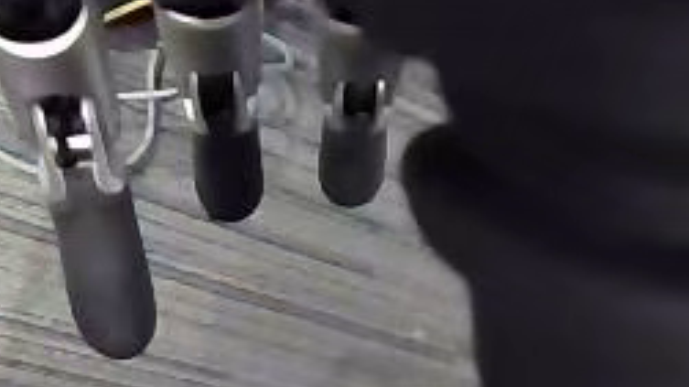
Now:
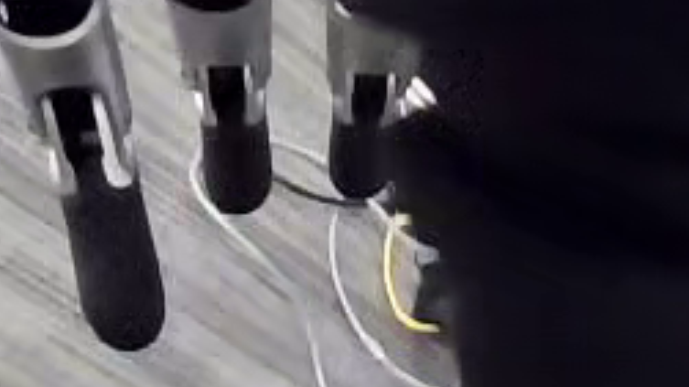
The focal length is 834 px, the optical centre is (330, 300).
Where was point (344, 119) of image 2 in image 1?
moved
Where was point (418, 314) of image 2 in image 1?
hidden
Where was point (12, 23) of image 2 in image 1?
on the gripper
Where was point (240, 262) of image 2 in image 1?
out of view
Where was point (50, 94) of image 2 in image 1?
on the gripper
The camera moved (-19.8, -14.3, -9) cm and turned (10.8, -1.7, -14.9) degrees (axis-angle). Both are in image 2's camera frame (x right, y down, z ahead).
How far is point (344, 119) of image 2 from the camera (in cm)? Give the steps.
Match in image 1: it moved, so can't triangulate
Depth by eye ≈ 14.0 cm
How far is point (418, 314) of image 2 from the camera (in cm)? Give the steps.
Match in image 1: hidden, so can't triangulate
Depth by eye ≈ 75.1 cm
